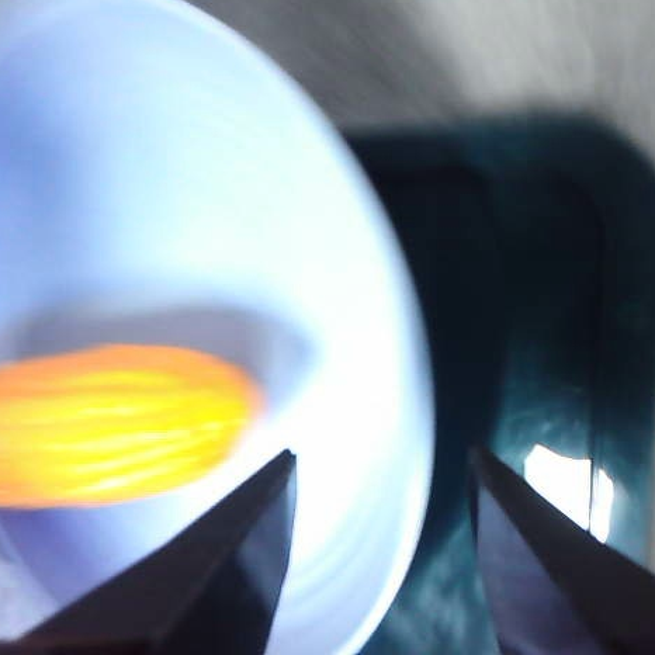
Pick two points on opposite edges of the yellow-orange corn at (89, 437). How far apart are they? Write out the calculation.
Real size ≈ 4.2 cm
Opposite edges: (81, 351), (96, 503)
Size in pixels = √((96 − 81)² + (503 − 351)²) = 153 px
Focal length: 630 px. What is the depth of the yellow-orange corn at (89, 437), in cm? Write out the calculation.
Depth = focal length × real size / size in pixels = 630 × 4.2 / 153 = 17.3 cm
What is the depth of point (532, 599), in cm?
8.5
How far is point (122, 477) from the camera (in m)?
0.169
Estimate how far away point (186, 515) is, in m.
0.210
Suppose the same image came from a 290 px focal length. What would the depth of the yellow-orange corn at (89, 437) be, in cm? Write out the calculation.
Depth = focal length × real size / size in pixels = 290 × 4.2 / 153 = 8.0 cm
